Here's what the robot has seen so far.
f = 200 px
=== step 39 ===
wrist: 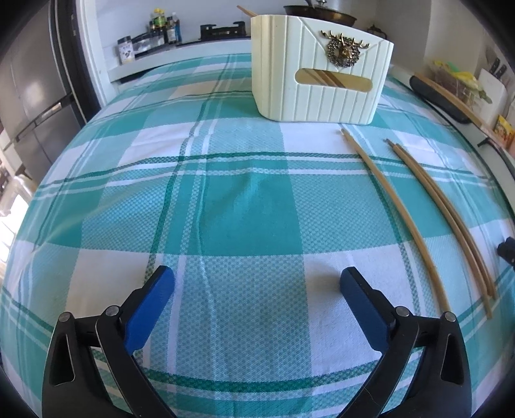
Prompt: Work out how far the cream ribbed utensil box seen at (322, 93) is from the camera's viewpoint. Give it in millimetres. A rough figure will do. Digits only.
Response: 181

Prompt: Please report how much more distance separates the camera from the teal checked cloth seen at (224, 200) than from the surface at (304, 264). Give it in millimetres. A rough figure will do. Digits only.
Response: 29

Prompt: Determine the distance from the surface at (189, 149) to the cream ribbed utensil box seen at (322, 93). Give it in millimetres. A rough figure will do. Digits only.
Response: 154

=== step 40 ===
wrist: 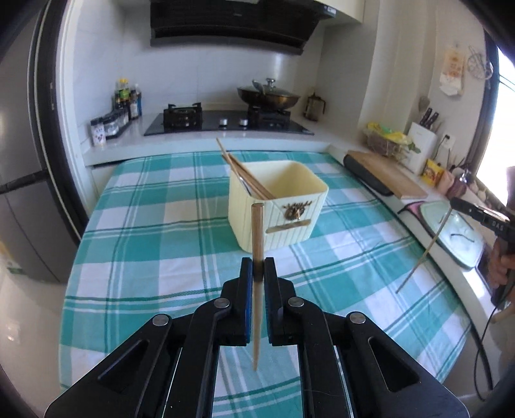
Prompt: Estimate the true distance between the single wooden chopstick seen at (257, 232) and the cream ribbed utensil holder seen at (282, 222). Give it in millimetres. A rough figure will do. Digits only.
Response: 231

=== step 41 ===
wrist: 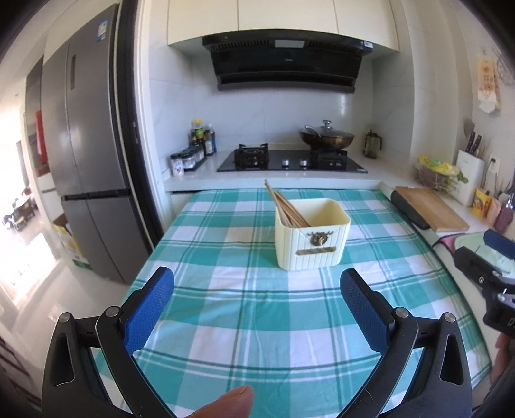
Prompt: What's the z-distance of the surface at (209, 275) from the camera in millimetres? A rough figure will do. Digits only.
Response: 450

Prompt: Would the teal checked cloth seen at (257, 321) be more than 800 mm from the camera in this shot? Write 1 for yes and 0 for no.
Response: 0

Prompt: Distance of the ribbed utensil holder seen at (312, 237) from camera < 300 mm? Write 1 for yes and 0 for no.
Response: 0

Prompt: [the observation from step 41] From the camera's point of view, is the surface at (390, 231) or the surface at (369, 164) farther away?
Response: surface at (369, 164)

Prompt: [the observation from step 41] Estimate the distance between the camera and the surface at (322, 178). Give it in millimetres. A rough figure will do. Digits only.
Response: 822

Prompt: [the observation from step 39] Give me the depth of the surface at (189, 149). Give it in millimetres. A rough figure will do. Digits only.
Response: 180

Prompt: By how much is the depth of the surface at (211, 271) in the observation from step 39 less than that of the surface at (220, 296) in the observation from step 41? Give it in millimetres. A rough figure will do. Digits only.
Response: 284

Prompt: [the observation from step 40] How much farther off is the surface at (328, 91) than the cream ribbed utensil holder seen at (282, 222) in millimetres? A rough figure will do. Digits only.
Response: 685

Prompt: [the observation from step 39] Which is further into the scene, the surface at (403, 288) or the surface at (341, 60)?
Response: surface at (341, 60)

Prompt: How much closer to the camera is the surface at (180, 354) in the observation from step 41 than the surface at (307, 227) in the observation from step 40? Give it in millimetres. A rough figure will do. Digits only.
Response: 112

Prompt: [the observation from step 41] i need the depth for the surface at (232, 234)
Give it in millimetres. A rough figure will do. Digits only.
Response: 594

